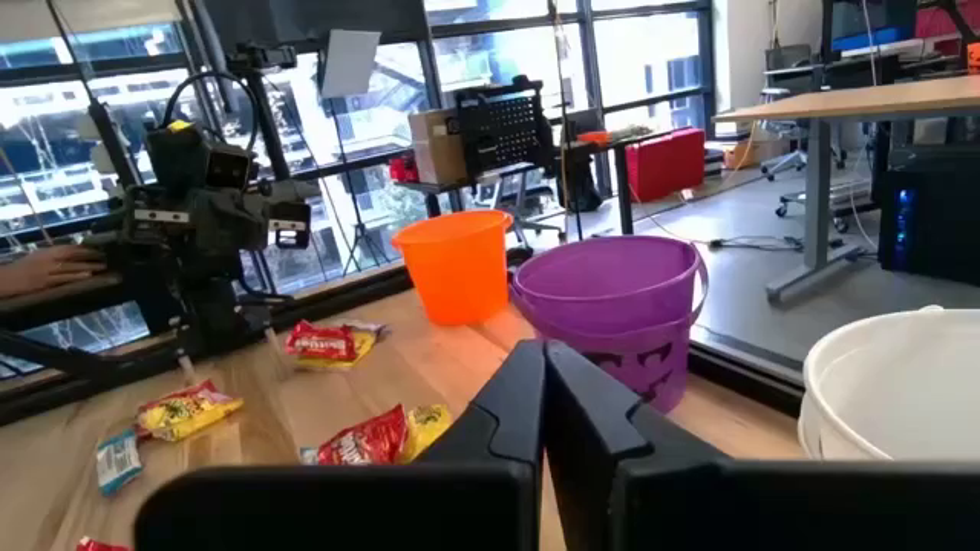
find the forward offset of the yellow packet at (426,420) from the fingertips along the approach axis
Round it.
about 24 cm
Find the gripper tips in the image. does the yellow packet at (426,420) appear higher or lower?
lower
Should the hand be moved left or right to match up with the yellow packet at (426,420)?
left
